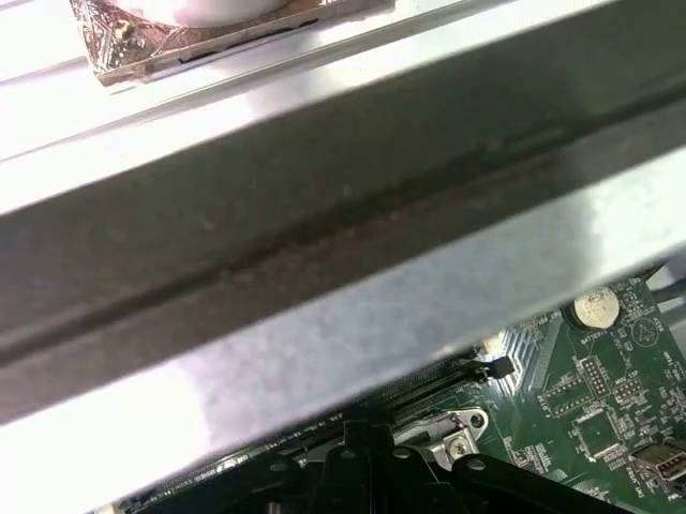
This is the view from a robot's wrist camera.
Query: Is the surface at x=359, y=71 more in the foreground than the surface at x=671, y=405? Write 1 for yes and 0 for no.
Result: 0
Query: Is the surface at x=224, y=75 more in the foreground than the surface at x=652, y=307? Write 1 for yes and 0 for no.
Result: 0
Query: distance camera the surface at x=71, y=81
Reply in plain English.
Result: Close to 209 millimetres.
